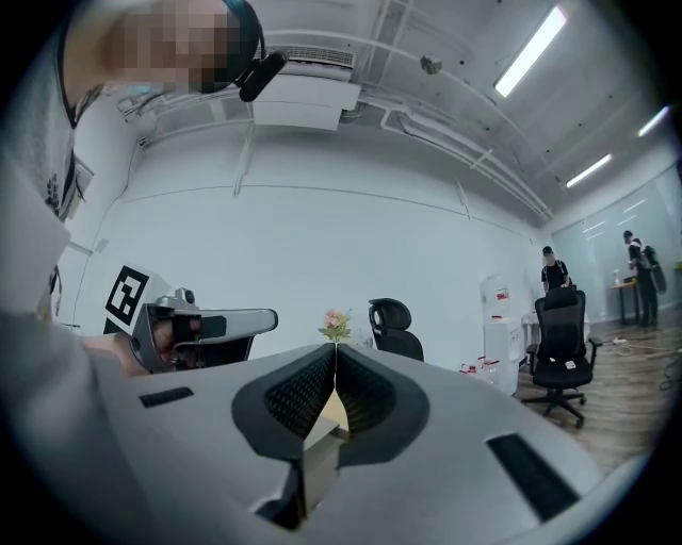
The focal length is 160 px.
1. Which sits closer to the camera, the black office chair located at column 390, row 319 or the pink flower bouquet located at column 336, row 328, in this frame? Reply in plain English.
The pink flower bouquet, I think.
